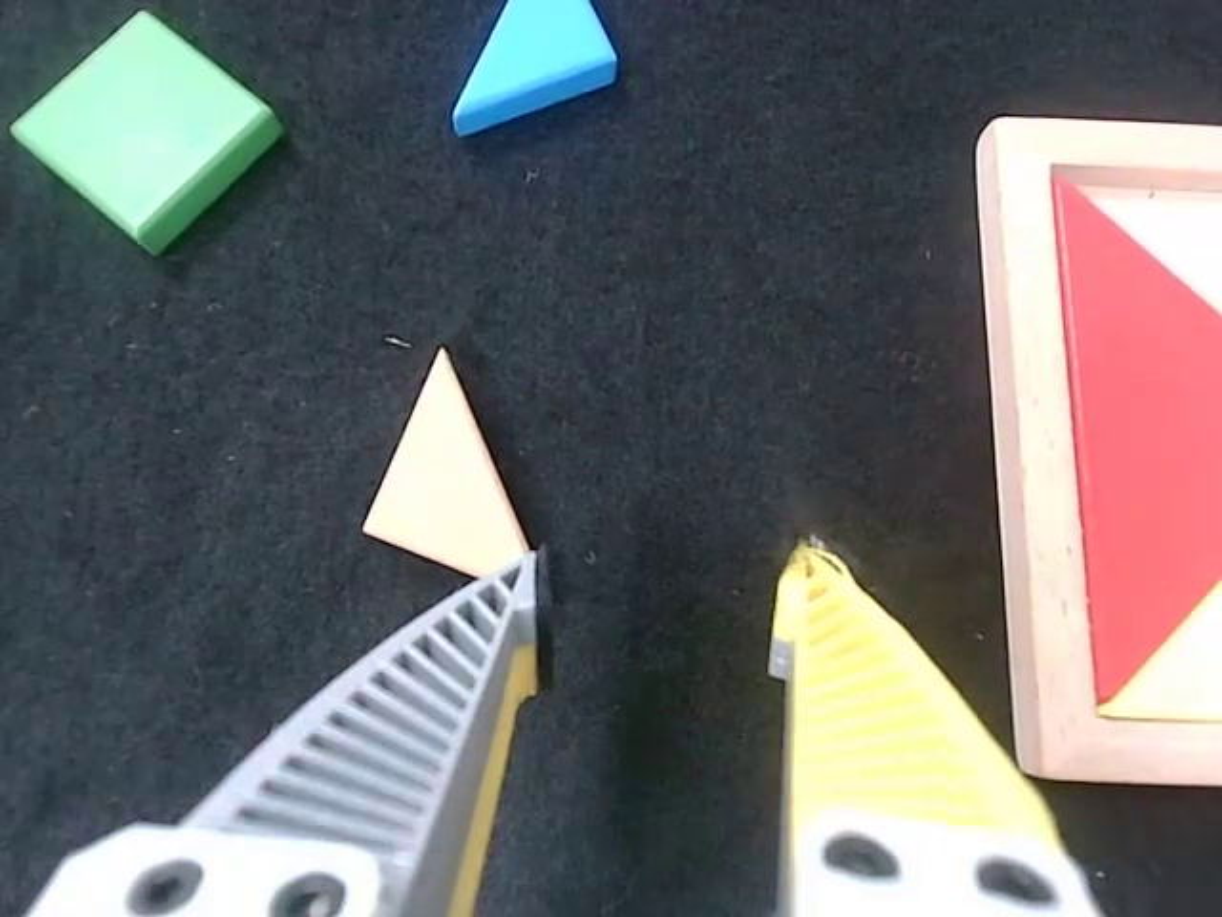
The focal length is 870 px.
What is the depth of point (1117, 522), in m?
0.148
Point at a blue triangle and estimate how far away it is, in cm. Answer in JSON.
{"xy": [548, 52], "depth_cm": 16.9}
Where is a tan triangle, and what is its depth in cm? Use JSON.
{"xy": [443, 507], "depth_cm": 14.6}
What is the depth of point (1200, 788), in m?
0.143
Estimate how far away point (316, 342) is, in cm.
16.1
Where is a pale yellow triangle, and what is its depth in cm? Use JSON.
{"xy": [1177, 686], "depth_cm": 14.4}
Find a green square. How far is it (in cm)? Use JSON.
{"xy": [146, 128], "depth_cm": 16.1}
